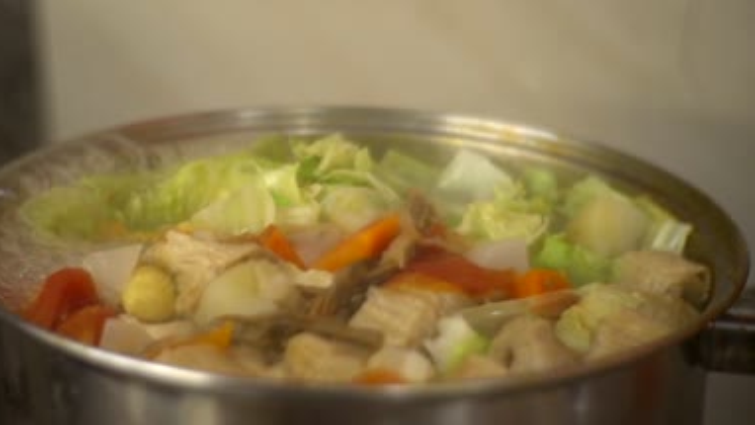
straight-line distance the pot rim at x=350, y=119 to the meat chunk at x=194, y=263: 4.9 in
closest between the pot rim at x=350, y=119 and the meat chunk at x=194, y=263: The meat chunk
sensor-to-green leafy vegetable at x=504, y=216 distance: 21.1 in
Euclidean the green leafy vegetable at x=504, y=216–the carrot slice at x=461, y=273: 1.9 in
